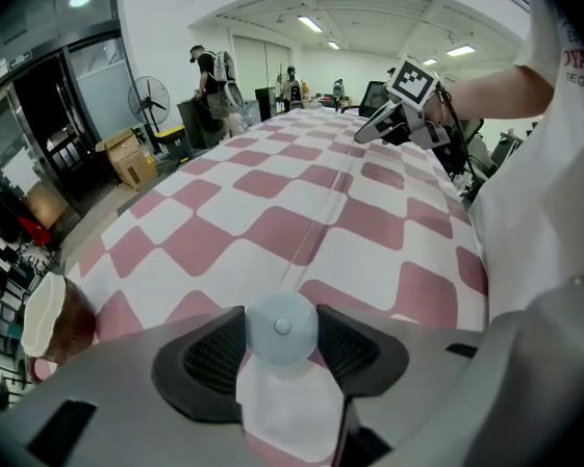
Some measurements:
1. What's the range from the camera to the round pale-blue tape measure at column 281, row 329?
8.7 centimeters
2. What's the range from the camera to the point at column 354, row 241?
17.4 centimeters
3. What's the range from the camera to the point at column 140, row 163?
147.0 centimeters
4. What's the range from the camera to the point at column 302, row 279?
14.7 centimeters
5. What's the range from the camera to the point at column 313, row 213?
20.1 centimeters
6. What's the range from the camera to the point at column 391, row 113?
20.8 centimeters
